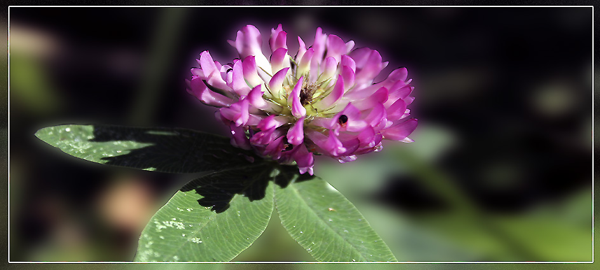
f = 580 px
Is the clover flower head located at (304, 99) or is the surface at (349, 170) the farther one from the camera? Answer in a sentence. The surface at (349, 170) sits farther back.
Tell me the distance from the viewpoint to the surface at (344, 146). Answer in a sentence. The depth is 0.070 m.
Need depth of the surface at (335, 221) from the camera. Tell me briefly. Estimated at 0.076 m.
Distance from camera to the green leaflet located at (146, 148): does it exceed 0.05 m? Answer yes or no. yes
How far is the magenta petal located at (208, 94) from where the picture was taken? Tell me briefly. Looks like 0.071 m.
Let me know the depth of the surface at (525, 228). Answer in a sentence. The surface at (525, 228) sits about 0.105 m away.
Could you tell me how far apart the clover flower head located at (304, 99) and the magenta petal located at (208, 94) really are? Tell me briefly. ~0.012 m
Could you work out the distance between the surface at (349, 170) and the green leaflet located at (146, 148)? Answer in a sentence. My estimate is 0.043 m.
